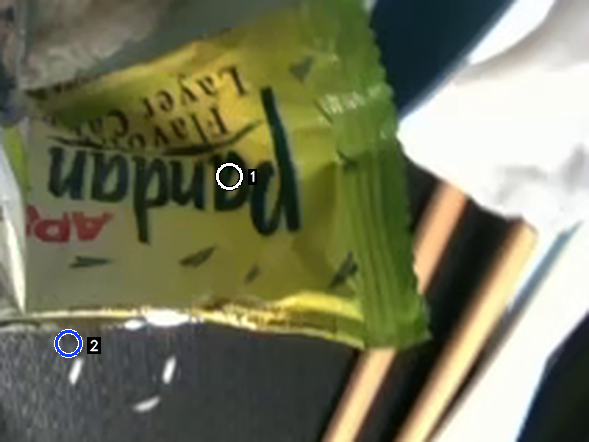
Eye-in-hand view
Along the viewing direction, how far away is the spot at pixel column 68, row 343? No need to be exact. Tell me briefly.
Close to 8 inches.

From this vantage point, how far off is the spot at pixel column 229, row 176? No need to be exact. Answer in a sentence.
The spot at pixel column 229, row 176 sits about 5 inches away.

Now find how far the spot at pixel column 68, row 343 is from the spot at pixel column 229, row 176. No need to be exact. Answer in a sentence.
It's about 3 inches.

